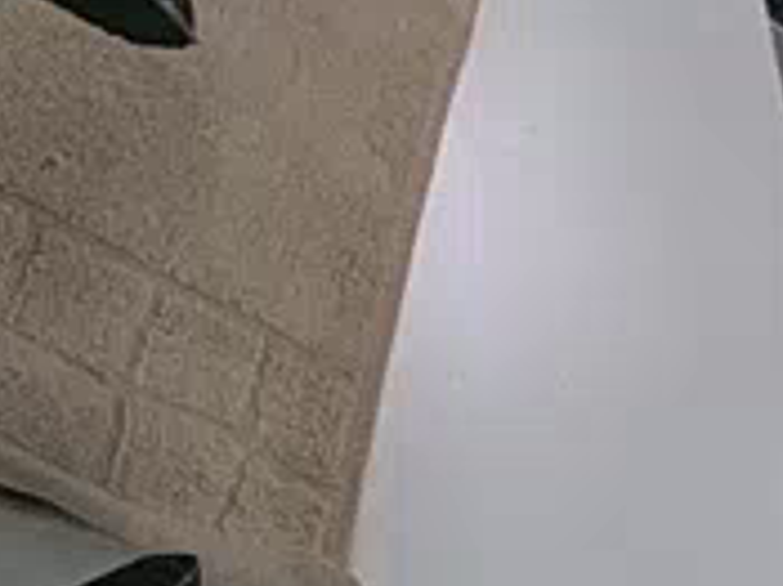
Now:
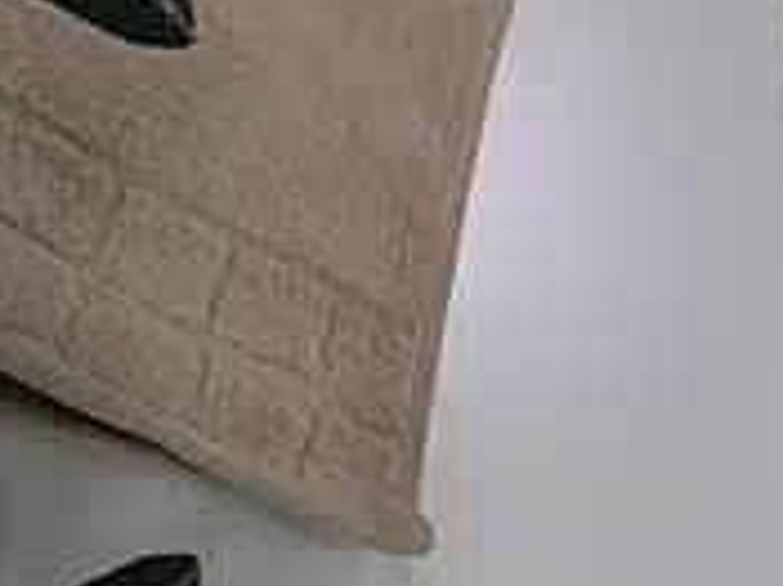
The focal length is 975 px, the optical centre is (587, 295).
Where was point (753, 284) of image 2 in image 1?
[720, 318]
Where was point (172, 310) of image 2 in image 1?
[87, 361]
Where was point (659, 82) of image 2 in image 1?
[625, 112]
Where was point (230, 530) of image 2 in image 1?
out of view
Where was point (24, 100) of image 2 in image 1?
out of view
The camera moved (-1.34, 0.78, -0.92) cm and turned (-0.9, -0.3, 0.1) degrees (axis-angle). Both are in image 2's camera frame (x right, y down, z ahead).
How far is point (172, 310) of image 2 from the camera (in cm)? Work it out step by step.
In image 1: (87, 361)
Lens distortion: small
With the camera's turn undone = (87, 361) rotated by (0.9, 0.3, -0.1) degrees = (94, 346)
Parallax in x = 94 - 172 = -78 px
Pixels from centre = 94 - 587 = -493 px
Depth = (focal length * move right - pixels from centre * move ahead) / parallax = (975 * (-1.34) - (-493) * (-0.92)) / (-78) = (-1306.5 - 453.56) / (-78) = -1760.06 / (-78) = 22.6 cm
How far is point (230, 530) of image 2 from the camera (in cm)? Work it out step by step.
In image 1: out of view, so can't triangulate
Estimated depth ≈ 21.2 cm
